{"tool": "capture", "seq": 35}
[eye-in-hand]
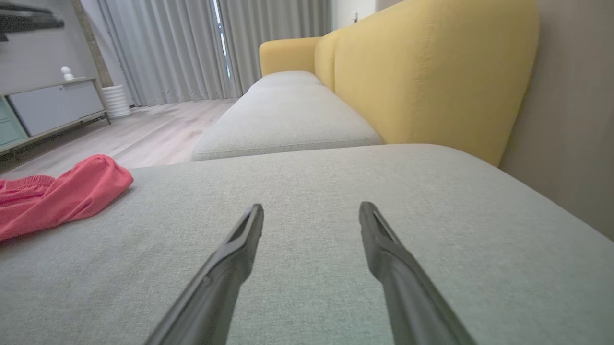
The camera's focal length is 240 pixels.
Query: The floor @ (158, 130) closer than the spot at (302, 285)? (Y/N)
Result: N
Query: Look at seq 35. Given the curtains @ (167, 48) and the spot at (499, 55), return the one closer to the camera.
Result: spot at (499, 55)
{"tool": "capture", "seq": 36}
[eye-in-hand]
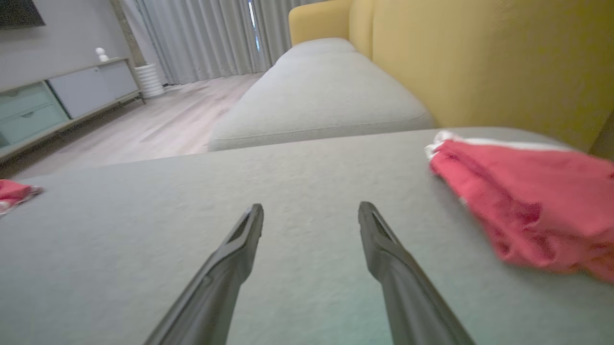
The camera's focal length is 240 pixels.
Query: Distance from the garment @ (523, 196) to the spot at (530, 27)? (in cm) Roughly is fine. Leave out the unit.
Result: 41
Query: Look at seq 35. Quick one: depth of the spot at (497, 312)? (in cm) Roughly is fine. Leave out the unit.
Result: 18
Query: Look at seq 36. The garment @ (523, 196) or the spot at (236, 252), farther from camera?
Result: garment @ (523, 196)
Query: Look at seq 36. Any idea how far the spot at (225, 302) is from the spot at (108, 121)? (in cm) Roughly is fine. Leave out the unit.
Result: 300
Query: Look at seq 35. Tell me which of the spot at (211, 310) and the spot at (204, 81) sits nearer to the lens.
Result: spot at (211, 310)
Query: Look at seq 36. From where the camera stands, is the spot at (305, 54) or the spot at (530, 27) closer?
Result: spot at (530, 27)
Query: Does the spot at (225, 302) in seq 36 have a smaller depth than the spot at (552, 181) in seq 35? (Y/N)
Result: Y
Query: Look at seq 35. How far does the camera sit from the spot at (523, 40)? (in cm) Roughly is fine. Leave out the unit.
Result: 49
